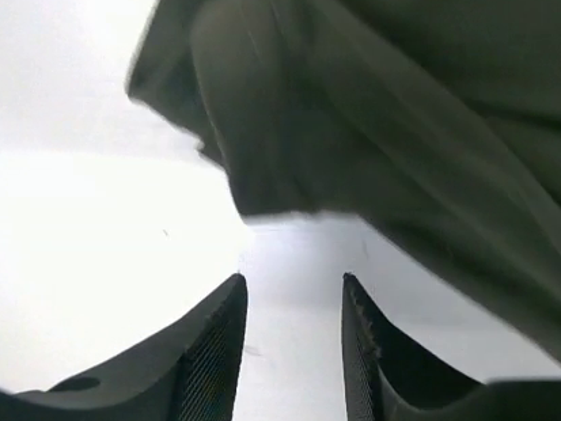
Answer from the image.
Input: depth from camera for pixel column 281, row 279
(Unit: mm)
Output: 203 mm
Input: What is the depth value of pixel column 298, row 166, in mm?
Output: 168 mm
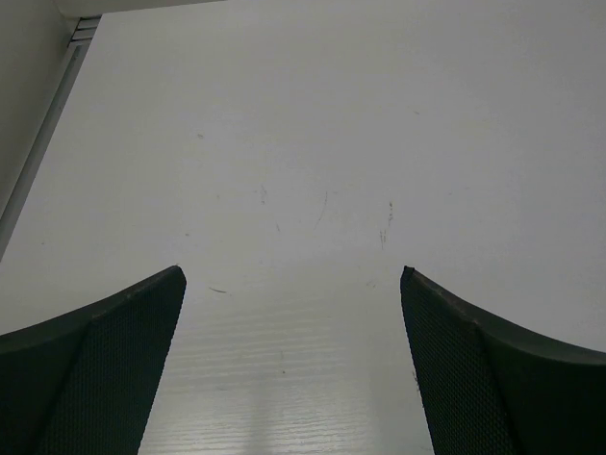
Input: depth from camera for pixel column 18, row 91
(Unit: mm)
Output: 425 mm
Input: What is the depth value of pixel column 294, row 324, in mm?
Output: 252 mm
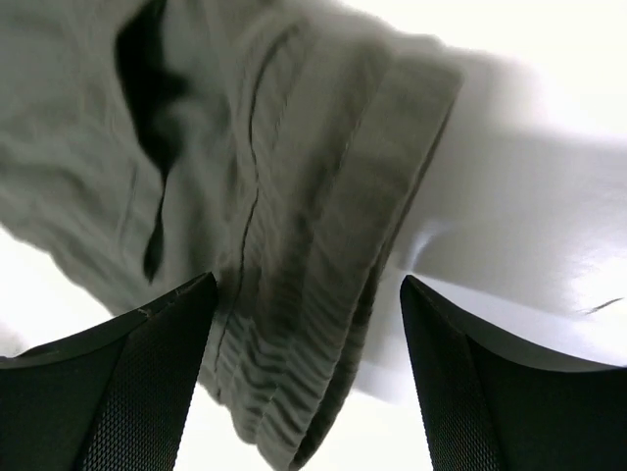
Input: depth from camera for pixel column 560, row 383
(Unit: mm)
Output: 50 mm
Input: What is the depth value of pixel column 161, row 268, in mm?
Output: 182 mm
